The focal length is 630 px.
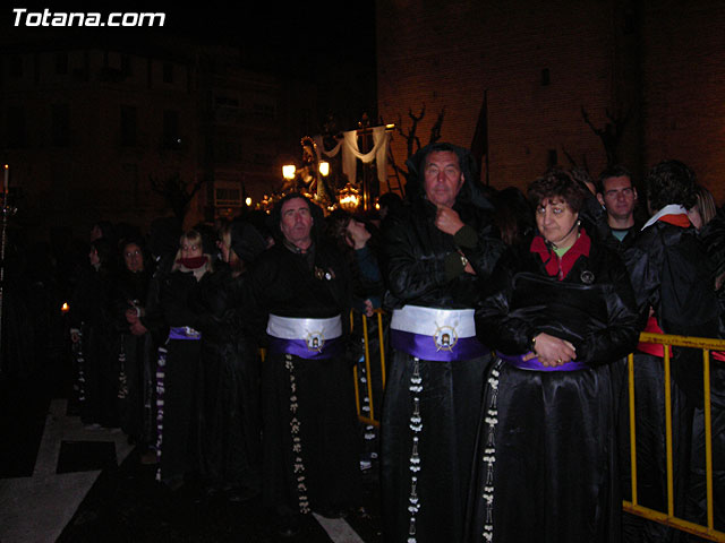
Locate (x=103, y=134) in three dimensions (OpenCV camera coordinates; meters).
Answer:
(-13.91, -7.40, 33.81)

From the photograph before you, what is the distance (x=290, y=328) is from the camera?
172 inches

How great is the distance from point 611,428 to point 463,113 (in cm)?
2087

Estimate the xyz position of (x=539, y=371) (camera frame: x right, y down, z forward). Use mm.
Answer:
(862, 488, 3061)

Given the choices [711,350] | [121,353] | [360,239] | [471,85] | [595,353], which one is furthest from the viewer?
[471,85]

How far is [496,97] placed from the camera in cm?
2200

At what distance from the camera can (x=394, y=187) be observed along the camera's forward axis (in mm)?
23938

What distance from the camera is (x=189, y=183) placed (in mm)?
37188

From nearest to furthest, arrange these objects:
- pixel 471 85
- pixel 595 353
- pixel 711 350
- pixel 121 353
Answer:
1. pixel 595 353
2. pixel 711 350
3. pixel 121 353
4. pixel 471 85

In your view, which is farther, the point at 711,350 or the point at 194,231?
the point at 194,231

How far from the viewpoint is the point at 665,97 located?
65.6 ft

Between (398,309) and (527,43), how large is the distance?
2002cm

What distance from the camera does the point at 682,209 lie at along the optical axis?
367 cm

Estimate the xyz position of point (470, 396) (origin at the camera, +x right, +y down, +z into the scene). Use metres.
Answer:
(0.61, 0.70, 3.54)

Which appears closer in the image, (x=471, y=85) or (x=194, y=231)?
(x=194, y=231)

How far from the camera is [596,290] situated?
298 centimetres

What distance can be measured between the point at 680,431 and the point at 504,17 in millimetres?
20708

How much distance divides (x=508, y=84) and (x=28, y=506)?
66.4 feet

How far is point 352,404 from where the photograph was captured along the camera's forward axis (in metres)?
4.57

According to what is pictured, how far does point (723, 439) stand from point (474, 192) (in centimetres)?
201

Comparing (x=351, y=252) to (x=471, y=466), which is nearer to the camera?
(x=471, y=466)

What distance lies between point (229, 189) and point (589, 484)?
124 feet

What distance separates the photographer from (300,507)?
14.2 feet
